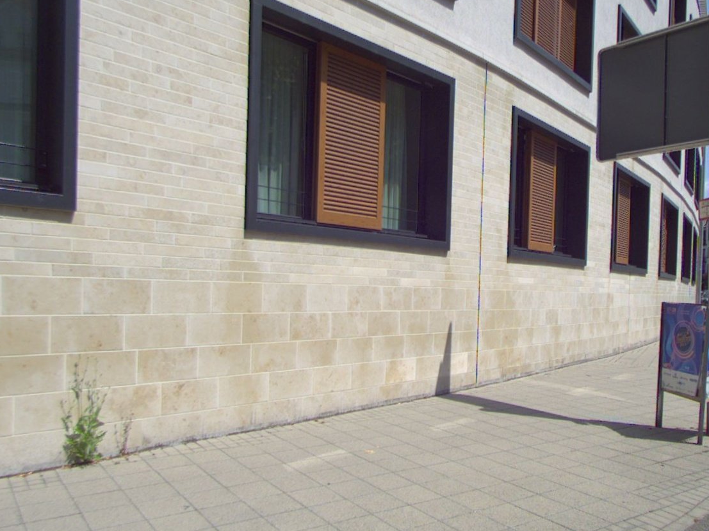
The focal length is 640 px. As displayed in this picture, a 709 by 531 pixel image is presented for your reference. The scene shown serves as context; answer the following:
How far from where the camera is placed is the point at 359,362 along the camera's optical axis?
6.77 meters

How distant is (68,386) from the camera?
4732mm

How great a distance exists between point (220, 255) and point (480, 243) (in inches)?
157

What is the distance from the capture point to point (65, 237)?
4.76m

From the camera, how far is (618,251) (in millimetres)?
13271

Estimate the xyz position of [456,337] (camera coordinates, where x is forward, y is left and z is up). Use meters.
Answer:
(8.02, -1.31, -0.89)

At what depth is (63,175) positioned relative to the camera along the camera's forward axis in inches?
185

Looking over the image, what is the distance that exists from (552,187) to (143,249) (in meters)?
7.34

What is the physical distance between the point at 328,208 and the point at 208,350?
6.61 feet

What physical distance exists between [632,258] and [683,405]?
8.23 metres

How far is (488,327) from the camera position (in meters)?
8.56

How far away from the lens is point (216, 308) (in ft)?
18.3

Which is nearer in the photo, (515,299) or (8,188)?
(8,188)

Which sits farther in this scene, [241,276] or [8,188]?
[241,276]

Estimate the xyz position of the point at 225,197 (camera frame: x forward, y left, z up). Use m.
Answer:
(5.67, 1.13, 0.57)

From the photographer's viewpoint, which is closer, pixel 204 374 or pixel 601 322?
pixel 204 374

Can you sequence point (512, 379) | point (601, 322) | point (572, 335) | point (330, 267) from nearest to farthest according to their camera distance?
point (330, 267), point (512, 379), point (572, 335), point (601, 322)

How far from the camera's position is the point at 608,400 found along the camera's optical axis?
24.5ft

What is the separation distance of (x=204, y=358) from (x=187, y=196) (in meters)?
1.33

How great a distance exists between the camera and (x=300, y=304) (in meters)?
6.22

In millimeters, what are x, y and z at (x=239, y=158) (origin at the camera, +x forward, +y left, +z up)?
(5771, 1010, 906)

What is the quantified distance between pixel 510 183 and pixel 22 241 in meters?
6.42

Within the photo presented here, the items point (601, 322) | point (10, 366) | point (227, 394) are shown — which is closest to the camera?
point (10, 366)
